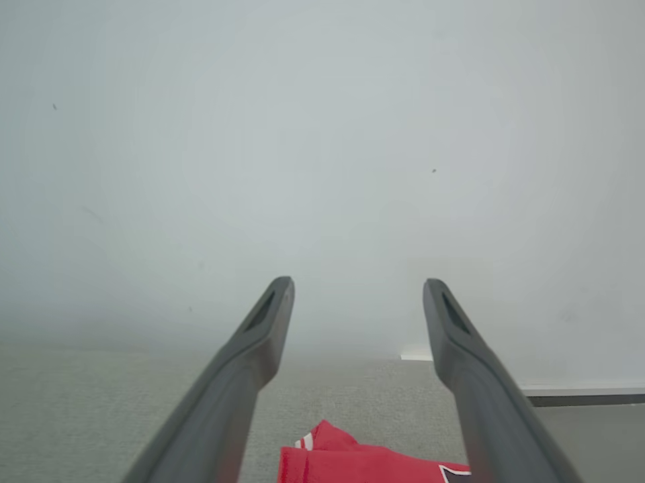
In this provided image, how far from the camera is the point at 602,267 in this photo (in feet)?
1.800

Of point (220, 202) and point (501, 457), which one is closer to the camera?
point (501, 457)

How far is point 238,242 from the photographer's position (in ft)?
1.826

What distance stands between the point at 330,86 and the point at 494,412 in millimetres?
468

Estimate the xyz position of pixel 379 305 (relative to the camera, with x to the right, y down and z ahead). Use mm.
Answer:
(106, 120, 600)

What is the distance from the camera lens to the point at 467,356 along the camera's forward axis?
74 millimetres

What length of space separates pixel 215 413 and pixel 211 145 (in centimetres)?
48.4

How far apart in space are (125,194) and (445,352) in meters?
0.567

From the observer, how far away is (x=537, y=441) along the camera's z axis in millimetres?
54

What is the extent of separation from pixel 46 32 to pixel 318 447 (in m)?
0.596

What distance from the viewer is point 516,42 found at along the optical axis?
1.379 ft

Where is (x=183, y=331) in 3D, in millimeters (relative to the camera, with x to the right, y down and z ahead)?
(-253, 166, 634)

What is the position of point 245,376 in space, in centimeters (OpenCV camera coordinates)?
(-1.7, 3.1, 7.7)

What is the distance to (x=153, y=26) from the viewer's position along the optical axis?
0.440 metres

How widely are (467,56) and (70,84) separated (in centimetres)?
54.6

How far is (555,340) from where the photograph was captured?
2.034 feet

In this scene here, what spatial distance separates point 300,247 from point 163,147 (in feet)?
0.817

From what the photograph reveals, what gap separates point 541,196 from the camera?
503 millimetres

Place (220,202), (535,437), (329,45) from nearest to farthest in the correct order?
1. (535,437)
2. (329,45)
3. (220,202)

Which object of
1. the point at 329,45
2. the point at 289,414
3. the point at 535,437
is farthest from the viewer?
the point at 329,45

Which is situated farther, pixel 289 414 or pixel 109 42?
pixel 109 42

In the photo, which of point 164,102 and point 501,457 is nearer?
point 501,457

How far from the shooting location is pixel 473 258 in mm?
553
